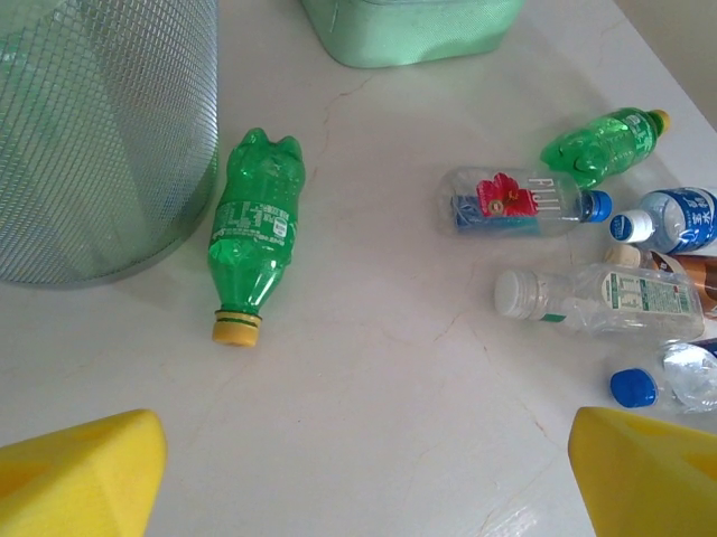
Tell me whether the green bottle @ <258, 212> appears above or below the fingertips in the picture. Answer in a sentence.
In the picture, the green bottle @ <258, 212> is above the fingertips.
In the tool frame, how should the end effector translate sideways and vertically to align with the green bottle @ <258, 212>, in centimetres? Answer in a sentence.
To line the gripper up with the green bottle @ <258, 212> in its own frame, it should move 7.3cm left and 2.5cm down.
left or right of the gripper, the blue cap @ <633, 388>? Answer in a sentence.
Relative to my fingers, the blue cap @ <633, 388> is on my right.
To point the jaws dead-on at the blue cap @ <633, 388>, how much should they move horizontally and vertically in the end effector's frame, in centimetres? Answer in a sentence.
To line the gripper up with the blue cap @ <633, 388> in its own frame, it should move 21.9cm right and 16.9cm down.
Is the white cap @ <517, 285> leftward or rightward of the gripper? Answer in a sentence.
For alignment with the white cap @ <517, 285>, the direction of travel is right.
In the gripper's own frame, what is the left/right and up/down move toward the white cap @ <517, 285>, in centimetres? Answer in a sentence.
In gripper coordinates, pointing the fingers straight at the white cap @ <517, 285> calls for a shift of 12.3cm right and 9.3cm down.
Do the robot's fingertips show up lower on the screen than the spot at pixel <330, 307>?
Yes.
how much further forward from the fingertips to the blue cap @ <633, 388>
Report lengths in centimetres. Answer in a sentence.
Ignoring sideways offset, the blue cap @ <633, 388> is ahead of the fingertips along the gripper's pointing direction by 20.8cm.
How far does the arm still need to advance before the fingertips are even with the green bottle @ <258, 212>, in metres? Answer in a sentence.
For the fingertips to be even with the green bottle @ <258, 212>, the arm must advance 0.221m.
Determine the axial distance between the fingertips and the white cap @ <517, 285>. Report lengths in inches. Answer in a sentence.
The gripper's remaining advance to be level with the white cap @ <517, 285> is 9.5in.
